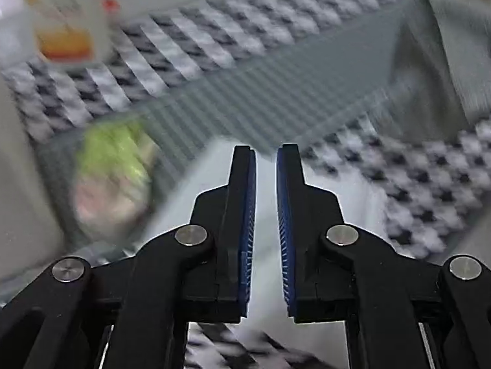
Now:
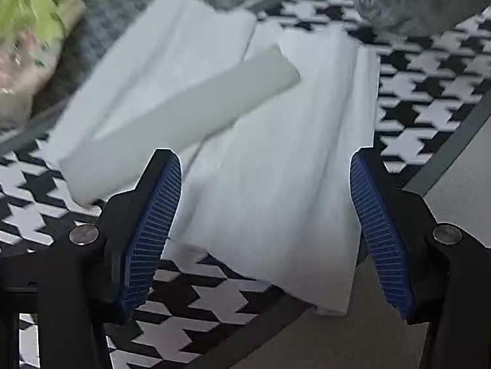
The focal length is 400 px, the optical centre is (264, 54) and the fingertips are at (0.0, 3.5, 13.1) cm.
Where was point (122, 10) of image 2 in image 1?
[183, 146]
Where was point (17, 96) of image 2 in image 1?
[115, 223]
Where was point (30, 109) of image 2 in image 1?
[125, 233]
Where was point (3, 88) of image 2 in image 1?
[102, 215]
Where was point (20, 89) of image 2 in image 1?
[117, 218]
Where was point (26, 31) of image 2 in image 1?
[117, 170]
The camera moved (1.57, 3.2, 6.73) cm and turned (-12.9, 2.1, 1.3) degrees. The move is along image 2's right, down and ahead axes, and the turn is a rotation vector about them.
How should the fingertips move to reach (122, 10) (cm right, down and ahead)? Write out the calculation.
In image 1: (183, 146)
Lens distortion: too large to triangulate
Estimated depth ≈ 21.9 cm
Right of the camera ≈ -8.2 cm
Down from the camera ≈ -2.6 cm
Offset = (right, down, depth) − fingertips = (-8.2, -2.6, 21.9) − (0.0, 3.5, 13.1) = (-8.2, -6.1, 8.8) cm
Between the fingers? no
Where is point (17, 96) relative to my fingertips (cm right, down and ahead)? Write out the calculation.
In image 1: (115, 223)
Lens distortion: too large to triangulate
Estimated depth ≈ 15.2 cm
Right of the camera ≈ -10.9 cm
Down from the camera ≈ 1.9 cm
Offset = (right, down, depth) − fingertips = (-10.9, 1.9, 15.2) − (0.0, 3.5, 13.1) = (-10.9, -1.6, 2.1) cm
Between the fingers? no
